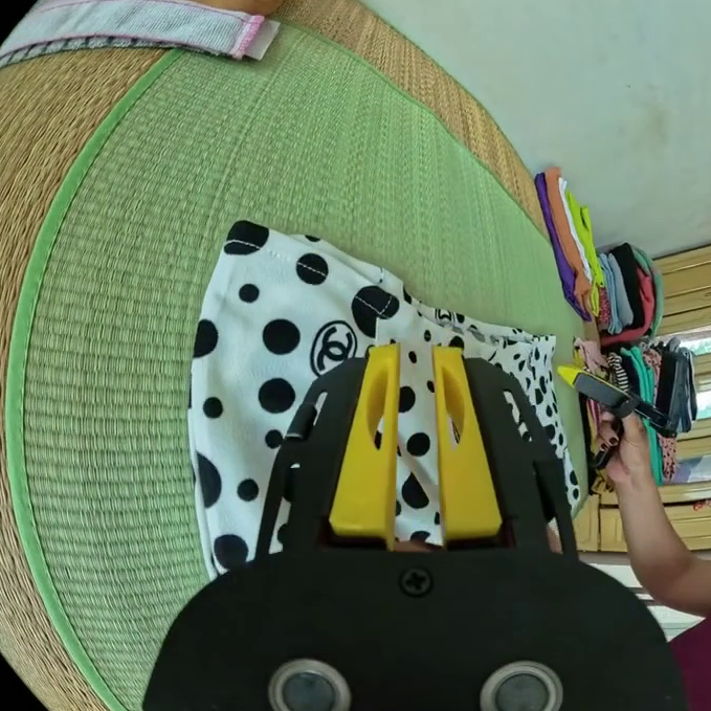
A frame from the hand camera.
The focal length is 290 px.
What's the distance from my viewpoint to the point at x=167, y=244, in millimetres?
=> 214 millimetres
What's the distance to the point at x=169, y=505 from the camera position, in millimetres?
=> 181 millimetres
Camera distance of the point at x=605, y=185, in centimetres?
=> 99.7 centimetres
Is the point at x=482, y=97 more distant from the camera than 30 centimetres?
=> Yes
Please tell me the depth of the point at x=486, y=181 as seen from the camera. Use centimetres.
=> 64.9 centimetres
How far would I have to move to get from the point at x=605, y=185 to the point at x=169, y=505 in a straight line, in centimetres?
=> 190.3 centimetres
